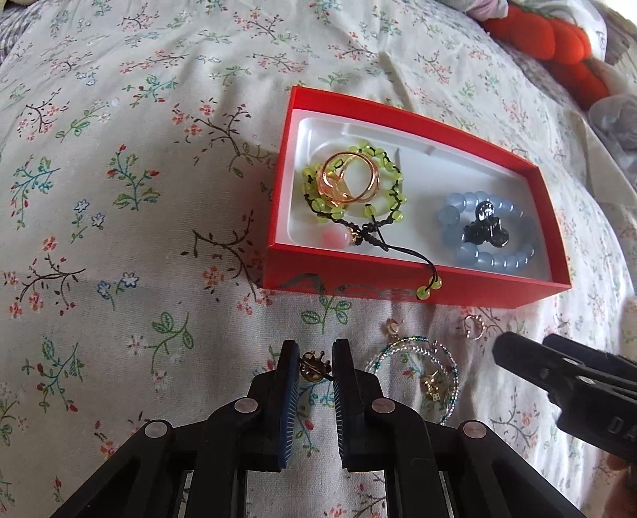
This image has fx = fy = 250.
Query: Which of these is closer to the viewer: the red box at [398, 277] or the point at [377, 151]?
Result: red box at [398, 277]
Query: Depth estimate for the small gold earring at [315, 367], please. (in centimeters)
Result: 14.1
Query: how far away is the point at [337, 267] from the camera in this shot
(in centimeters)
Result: 11.6
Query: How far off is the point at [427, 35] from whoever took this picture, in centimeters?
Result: 27.9
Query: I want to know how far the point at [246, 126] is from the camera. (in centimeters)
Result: 17.3
